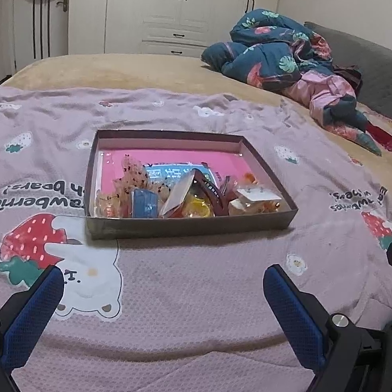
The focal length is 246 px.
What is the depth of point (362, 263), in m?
0.284
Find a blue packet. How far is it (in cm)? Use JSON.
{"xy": [145, 202], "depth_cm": 30.4}
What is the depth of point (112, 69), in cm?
104.6
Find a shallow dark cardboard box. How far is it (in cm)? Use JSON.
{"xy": [186, 224], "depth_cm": 30.0}
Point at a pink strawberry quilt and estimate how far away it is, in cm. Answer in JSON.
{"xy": [163, 306], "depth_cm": 23.5}
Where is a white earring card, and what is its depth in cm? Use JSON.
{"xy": [256, 195], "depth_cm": 34.0}
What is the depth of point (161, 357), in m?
0.192
